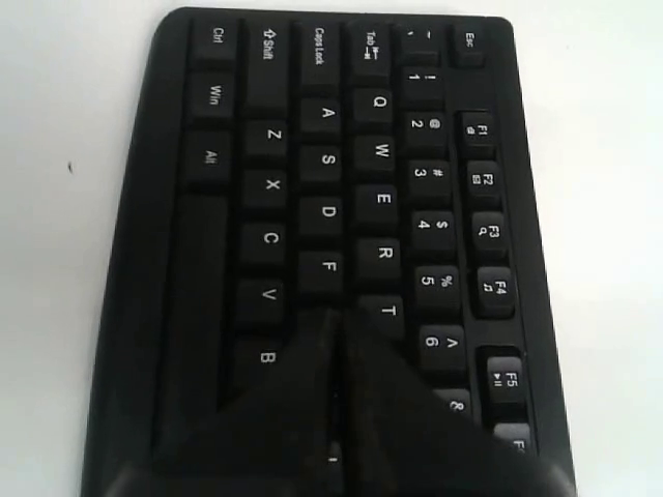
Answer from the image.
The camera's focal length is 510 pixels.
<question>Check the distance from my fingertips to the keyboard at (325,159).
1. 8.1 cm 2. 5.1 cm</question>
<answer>1. 8.1 cm</answer>
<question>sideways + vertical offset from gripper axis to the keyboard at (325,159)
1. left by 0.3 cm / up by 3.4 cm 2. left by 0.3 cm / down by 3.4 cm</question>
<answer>1. left by 0.3 cm / up by 3.4 cm</answer>
